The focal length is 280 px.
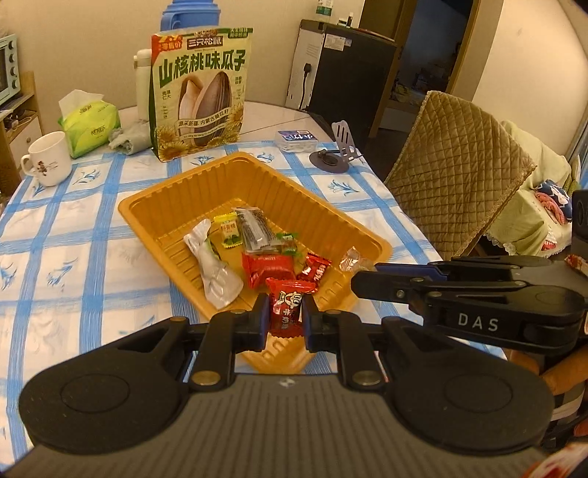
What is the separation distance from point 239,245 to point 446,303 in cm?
28.7

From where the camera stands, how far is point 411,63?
3.27 meters

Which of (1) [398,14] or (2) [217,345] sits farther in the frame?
(1) [398,14]

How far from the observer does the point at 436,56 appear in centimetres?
322.6

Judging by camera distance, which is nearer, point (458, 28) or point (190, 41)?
point (190, 41)

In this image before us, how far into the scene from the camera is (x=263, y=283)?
1.006 ft

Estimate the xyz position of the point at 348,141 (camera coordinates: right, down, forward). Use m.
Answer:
(0.126, -0.186, 0.530)

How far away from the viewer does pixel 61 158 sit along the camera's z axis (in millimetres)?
366

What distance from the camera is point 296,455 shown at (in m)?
0.04

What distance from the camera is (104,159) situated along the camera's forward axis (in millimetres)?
461

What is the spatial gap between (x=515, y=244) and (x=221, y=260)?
73.98 inches

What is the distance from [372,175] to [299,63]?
28.12 inches

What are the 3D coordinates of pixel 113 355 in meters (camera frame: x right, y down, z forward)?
(-0.049, 0.035, 0.061)

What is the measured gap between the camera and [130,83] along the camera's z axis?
91.6cm

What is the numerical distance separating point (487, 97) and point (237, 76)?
1.88 metres

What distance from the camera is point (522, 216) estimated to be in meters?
1.26

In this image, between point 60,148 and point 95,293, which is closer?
point 95,293
